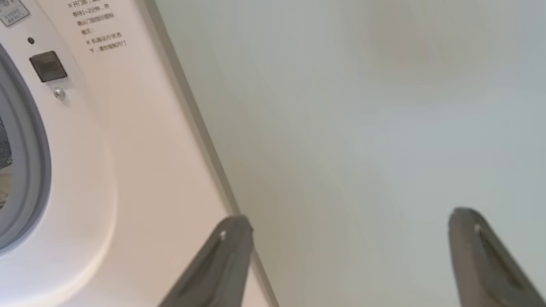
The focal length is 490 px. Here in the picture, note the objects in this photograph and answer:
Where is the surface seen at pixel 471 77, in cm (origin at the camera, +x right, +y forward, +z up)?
(15.0, 34.7, 5.7)

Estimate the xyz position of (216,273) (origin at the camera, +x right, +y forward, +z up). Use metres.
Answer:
(-0.010, 0.090, -0.022)

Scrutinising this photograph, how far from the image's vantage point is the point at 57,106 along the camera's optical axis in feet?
1.422

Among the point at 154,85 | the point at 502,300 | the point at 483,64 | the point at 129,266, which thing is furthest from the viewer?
the point at 129,266

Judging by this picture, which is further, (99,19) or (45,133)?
(45,133)

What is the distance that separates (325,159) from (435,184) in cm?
9.8

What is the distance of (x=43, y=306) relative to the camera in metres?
0.551

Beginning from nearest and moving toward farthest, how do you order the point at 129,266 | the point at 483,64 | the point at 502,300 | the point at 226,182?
the point at 502,300 < the point at 483,64 < the point at 226,182 < the point at 129,266

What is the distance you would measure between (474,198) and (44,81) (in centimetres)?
37.3

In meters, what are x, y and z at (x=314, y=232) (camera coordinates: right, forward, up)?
(0.040, 0.444, -0.074)

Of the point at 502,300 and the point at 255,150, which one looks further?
the point at 255,150

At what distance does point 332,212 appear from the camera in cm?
43.1

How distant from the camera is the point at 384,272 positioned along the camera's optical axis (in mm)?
461

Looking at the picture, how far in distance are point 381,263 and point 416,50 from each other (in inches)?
8.40

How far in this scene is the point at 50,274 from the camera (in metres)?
0.542

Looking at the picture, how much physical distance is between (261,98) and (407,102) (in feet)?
0.373

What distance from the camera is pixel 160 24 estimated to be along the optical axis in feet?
1.222

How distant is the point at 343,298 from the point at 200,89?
255 millimetres

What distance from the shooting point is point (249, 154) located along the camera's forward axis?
410 mm

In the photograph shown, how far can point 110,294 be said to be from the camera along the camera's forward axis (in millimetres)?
523

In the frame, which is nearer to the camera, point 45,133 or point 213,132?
point 213,132

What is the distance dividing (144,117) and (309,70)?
14.0 cm

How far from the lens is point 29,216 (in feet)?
1.659
